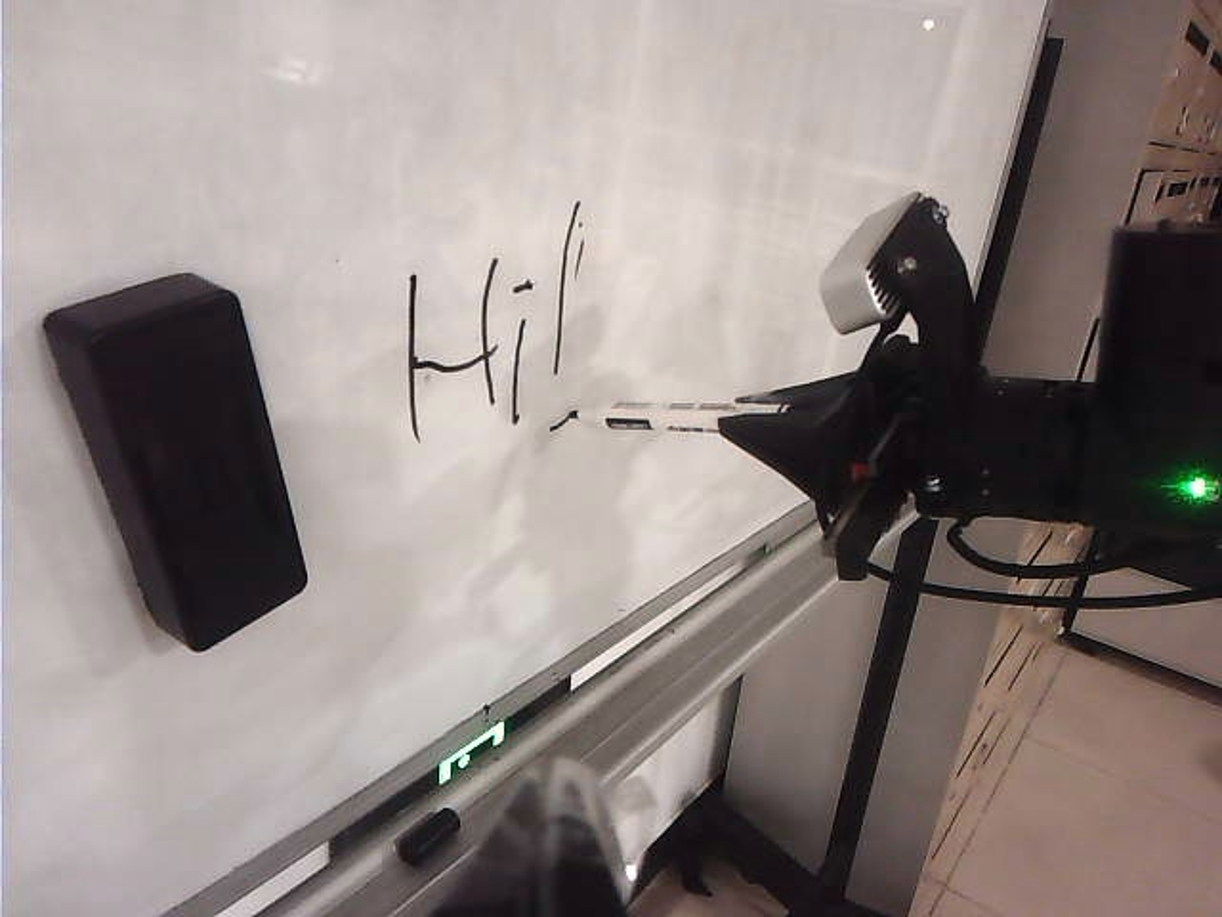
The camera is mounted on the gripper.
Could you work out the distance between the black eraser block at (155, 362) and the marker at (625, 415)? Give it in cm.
24.2 cm

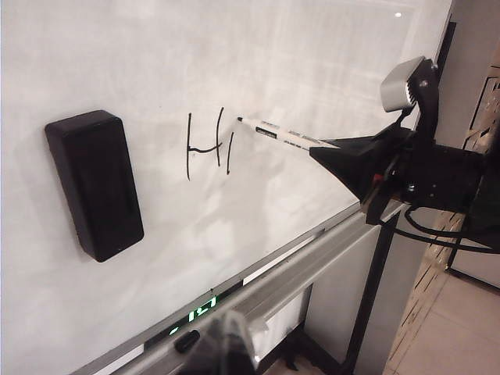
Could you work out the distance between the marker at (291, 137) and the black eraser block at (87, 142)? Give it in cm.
21.0 cm

